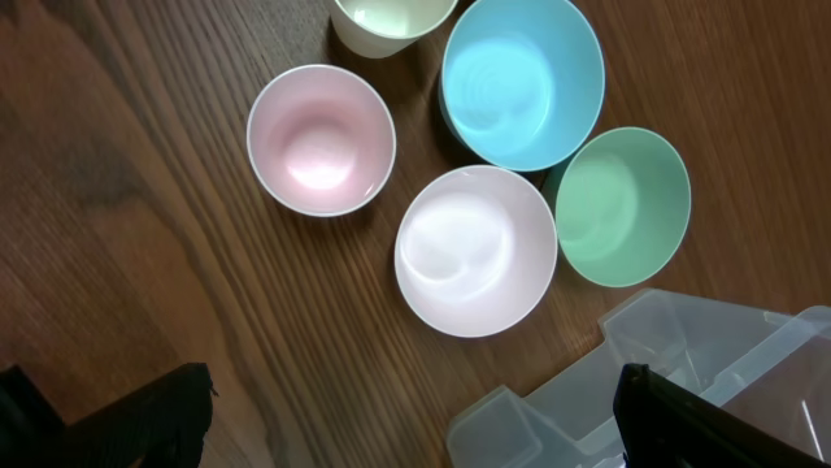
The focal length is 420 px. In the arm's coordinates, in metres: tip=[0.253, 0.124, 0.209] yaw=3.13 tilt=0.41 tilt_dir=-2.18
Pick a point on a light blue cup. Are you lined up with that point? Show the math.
Light blue cup: pixel (523, 76)
Going straight down, the gripper lands at: (342, 244)
Offset right in the picture ≈ 0.140 m
Offset up in the picture ≈ 0.128 m
Picture right, in the arm's axes = (cos(yaw), sin(yaw)) = (cos(3.13), sin(3.13)) = (-1.000, 0.012)
Picture up, in the arm's axes = (-sin(yaw), cos(yaw)) = (-0.012, -1.000)
Move = offset right × picture right + offset up × picture up = 0.140 × (-1.000, 0.012) + 0.128 × (-0.012, -1.000) = (-0.142, -0.126) m
Goal = tip + move = (0.253, 0.124) + (-0.142, -0.126) = (0.111, -0.002) m
Distance to move = √((-0.142)² + (-0.126)²) = 0.190 m
Lined up (within 0.02 m)? 0.190 ≥ 0.02, so no
